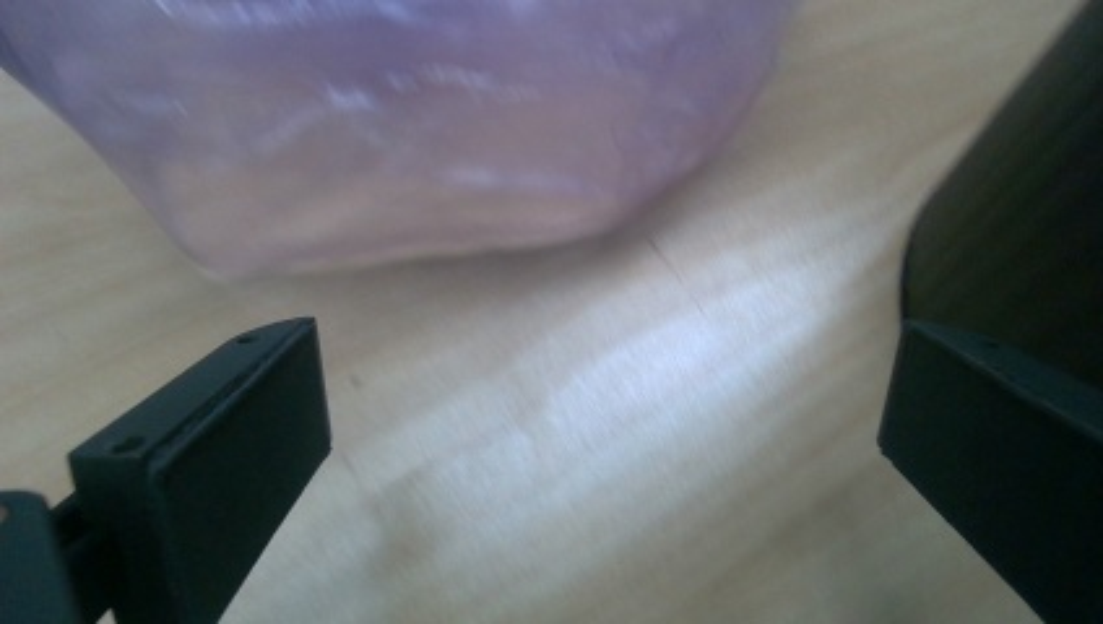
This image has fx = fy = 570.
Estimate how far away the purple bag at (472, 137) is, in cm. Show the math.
True size ≈ 20.6 cm
Opposite edges: (84, 137), (727, 137)
Apparent size = 727 - 84 = 643 px
Distance from the camera = focal length · true size / apparent size = 570 · 20.6 / 643 = 18.3 cm
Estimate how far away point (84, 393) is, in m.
0.138
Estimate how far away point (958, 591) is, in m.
0.118
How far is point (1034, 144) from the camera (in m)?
0.114
